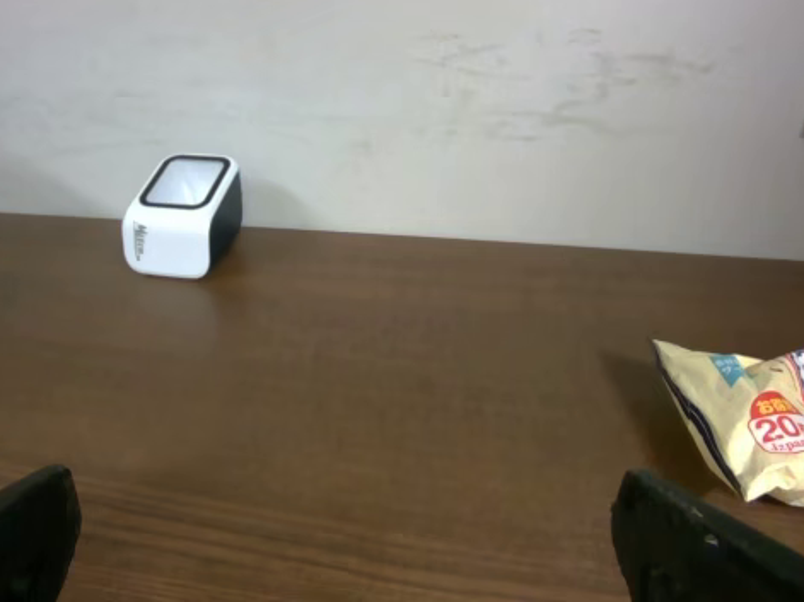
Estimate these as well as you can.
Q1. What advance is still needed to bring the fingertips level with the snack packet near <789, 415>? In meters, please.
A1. 0.17 meters

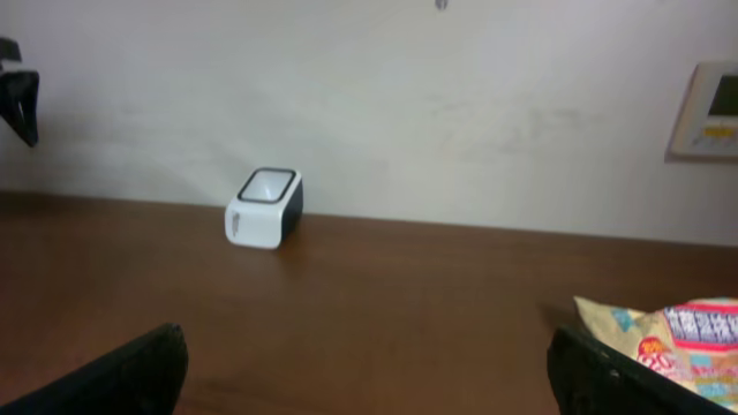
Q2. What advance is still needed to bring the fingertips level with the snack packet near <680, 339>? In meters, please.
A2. 0.17 meters

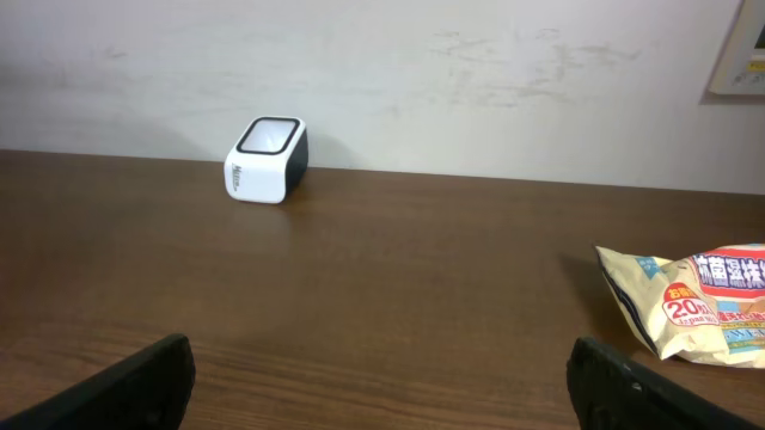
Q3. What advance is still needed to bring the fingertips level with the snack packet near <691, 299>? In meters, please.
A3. 0.17 meters

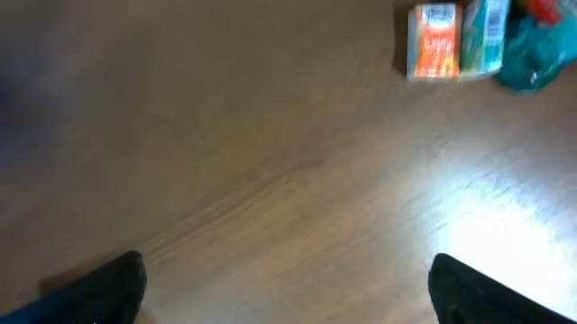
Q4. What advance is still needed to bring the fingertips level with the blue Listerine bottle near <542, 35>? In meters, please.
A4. 0.27 meters

